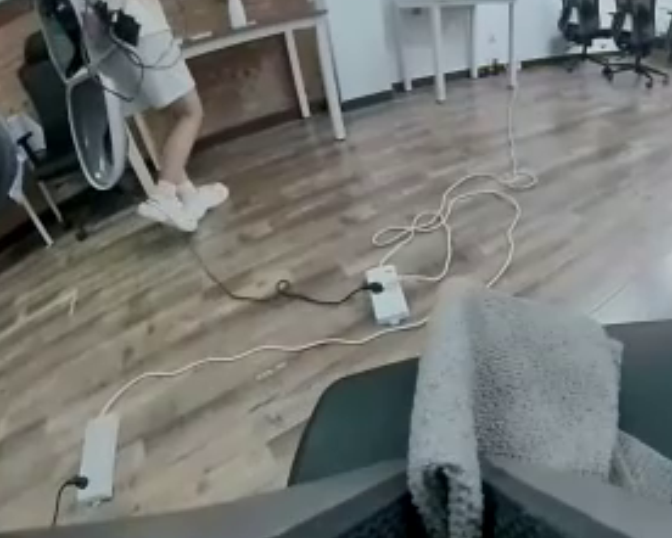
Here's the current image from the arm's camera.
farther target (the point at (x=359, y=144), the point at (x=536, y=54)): The point at (x=536, y=54).
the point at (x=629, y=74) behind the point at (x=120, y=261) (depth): 0.95m.
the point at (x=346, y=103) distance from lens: 2.71m.
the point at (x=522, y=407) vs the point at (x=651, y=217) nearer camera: The point at (x=522, y=407).
